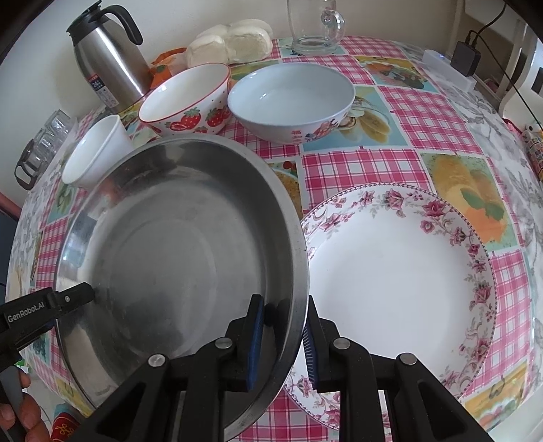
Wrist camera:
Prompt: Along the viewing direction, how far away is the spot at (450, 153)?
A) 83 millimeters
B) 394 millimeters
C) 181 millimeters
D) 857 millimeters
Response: C

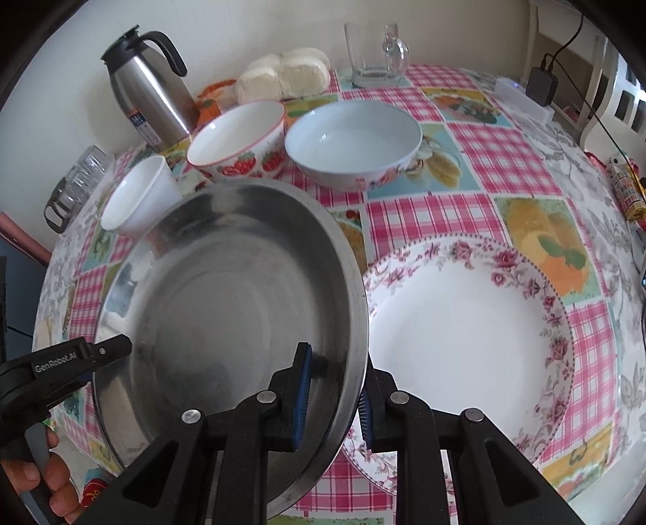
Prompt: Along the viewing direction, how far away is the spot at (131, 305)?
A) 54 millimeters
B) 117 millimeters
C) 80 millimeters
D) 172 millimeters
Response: D

